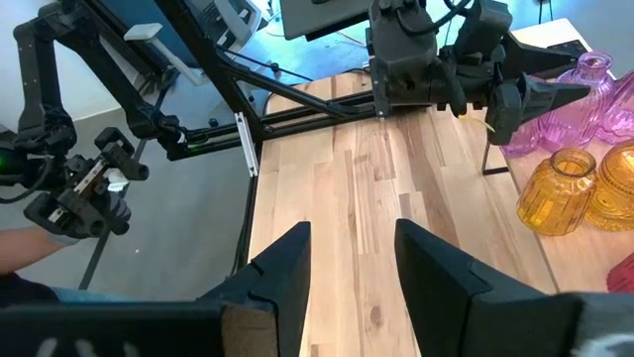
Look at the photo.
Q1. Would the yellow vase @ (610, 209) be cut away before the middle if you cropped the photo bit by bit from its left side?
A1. no

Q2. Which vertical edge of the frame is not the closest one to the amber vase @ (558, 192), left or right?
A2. left

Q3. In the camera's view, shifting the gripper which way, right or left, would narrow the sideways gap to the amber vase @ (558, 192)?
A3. right

